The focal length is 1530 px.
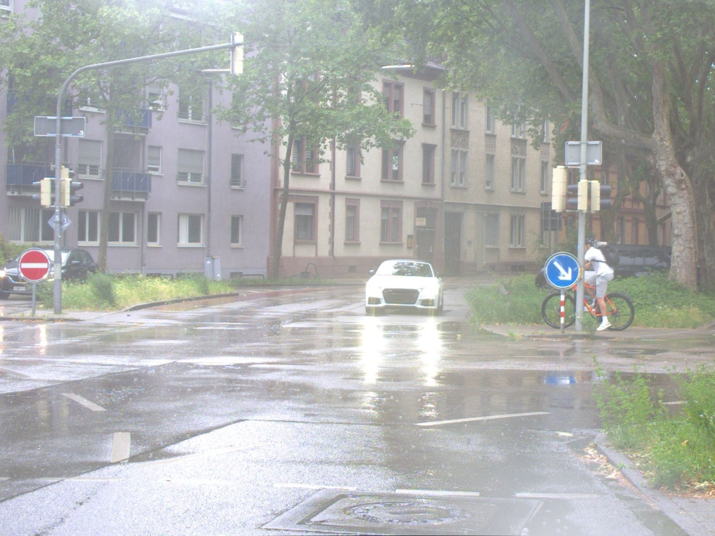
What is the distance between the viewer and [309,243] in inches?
2937

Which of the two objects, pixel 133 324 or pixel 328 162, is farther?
pixel 328 162

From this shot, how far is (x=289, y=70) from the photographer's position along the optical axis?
65.5m

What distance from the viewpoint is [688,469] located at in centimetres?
936

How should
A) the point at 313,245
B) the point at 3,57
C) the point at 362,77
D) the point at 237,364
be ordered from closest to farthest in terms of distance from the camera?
the point at 237,364 < the point at 3,57 < the point at 362,77 < the point at 313,245

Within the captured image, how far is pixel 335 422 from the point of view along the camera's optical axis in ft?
40.8

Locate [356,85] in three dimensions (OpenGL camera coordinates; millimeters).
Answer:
(-53, 8088, -68388)

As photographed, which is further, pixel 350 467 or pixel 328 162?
pixel 328 162

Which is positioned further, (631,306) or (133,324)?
(631,306)

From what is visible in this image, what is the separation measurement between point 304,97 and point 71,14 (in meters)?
16.1

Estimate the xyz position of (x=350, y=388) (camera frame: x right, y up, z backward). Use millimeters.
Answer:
(-73, -1192, -15290)

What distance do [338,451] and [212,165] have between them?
5836cm

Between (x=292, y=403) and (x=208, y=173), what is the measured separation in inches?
2186

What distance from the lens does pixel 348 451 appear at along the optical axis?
10841 mm

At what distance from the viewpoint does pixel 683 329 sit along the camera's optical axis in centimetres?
3101

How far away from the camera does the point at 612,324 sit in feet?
104

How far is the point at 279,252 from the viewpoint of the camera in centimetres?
7288

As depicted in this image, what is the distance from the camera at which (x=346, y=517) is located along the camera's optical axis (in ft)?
27.4

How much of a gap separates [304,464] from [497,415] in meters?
17.5

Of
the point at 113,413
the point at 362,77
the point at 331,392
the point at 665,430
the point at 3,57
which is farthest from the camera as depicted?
the point at 362,77

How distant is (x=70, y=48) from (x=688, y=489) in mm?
45975

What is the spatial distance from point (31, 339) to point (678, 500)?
22.3 meters

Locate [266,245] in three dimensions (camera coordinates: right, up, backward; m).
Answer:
(-4.27, 1.03, -71.90)
